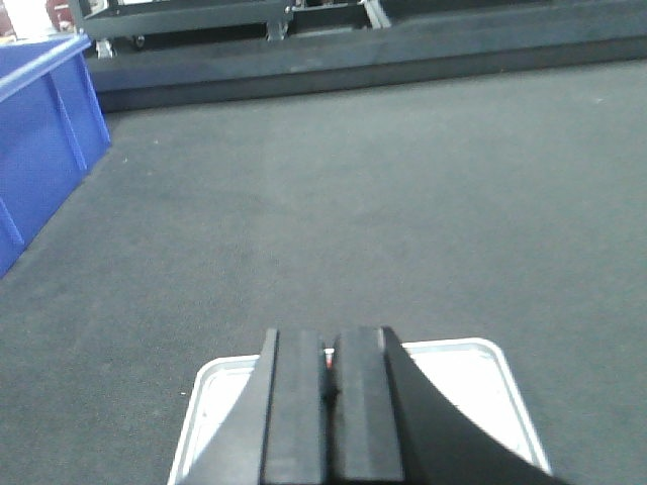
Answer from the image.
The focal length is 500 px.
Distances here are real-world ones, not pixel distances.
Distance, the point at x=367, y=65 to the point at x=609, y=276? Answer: They're about 584 mm apart.
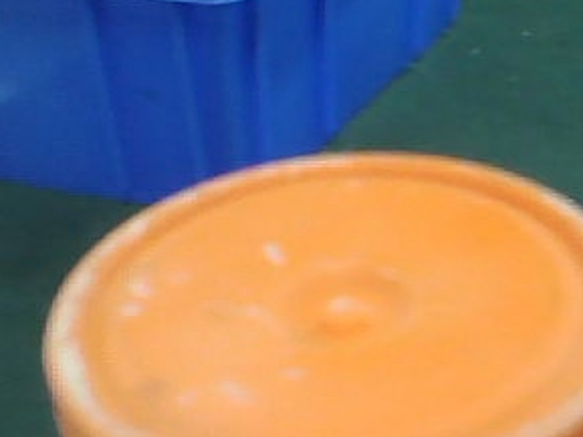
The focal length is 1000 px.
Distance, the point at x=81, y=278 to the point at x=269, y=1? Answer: They're about 552 mm apart.
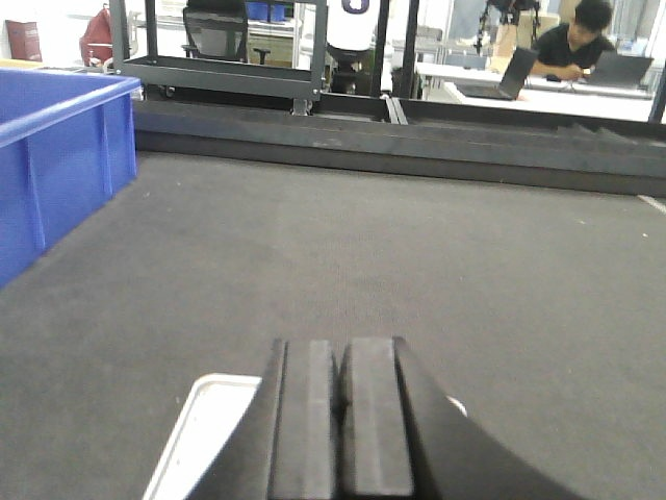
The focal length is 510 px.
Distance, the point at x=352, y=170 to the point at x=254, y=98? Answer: They're about 824 mm apart.
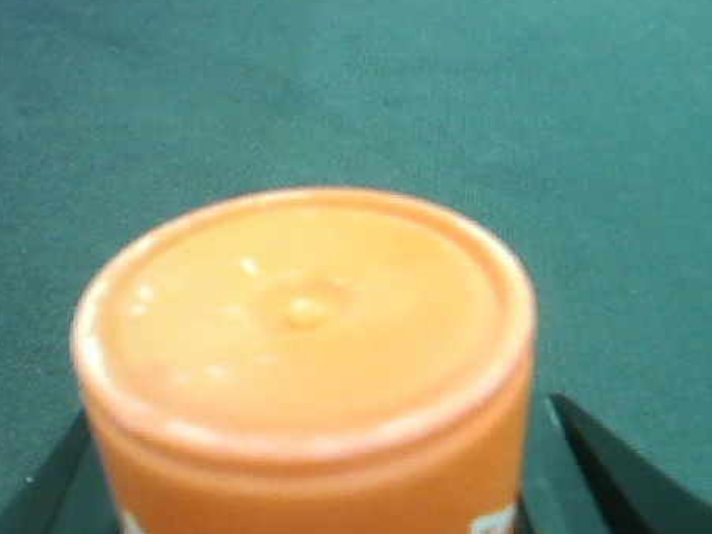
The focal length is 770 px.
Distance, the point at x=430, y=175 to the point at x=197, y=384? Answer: They're about 358 mm apart.
